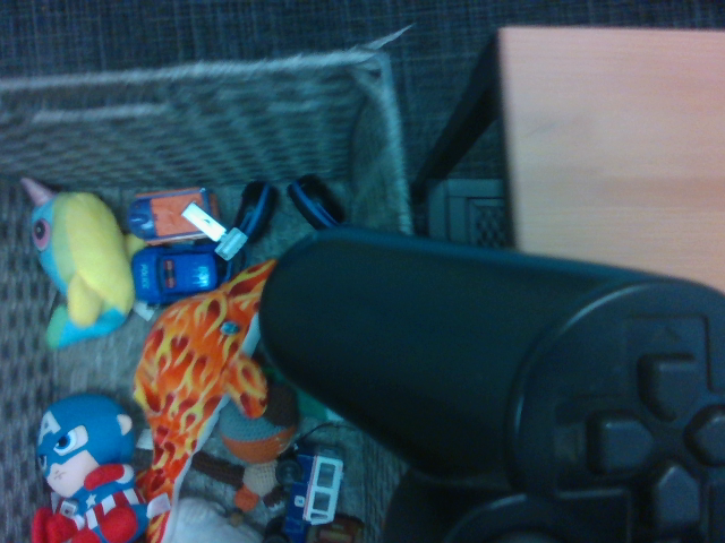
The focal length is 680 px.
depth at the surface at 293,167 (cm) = 68.1
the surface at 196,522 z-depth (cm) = 70.1
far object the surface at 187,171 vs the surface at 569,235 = surface at 187,171
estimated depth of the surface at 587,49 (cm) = 30.8
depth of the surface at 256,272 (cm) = 68.7
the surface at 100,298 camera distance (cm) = 68.8
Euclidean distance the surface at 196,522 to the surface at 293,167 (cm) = 37.2
